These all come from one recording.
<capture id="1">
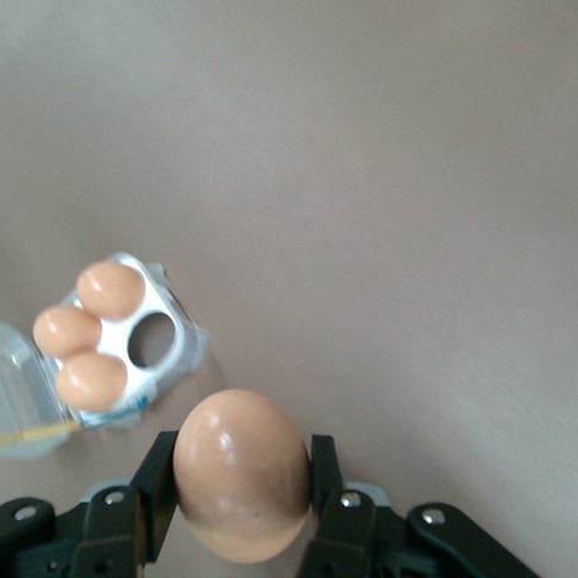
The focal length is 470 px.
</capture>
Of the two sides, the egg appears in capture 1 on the left.
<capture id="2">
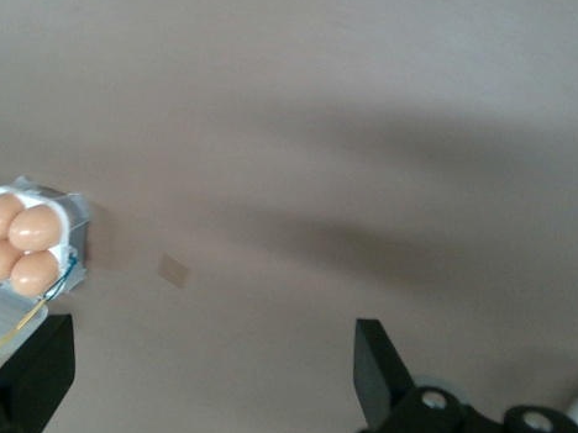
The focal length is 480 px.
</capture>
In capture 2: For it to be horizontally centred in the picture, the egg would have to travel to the right.
